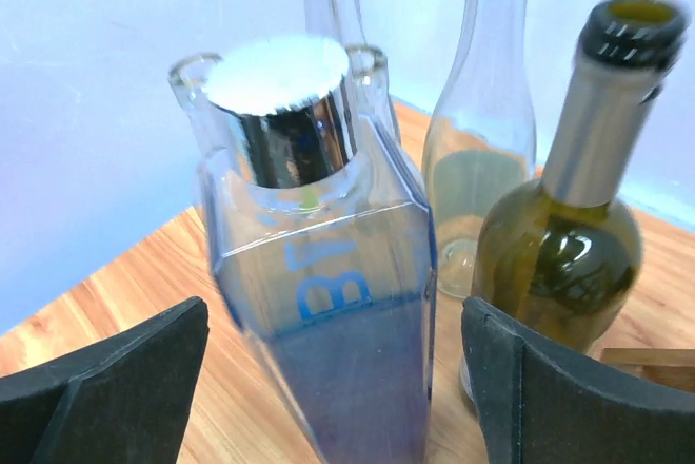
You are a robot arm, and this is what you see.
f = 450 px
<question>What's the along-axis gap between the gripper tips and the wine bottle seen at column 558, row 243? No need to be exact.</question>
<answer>Approx. 5 centimeters.</answer>
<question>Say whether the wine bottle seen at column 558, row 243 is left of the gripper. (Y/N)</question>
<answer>N.</answer>
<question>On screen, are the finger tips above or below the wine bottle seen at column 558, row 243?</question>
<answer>Below.</answer>
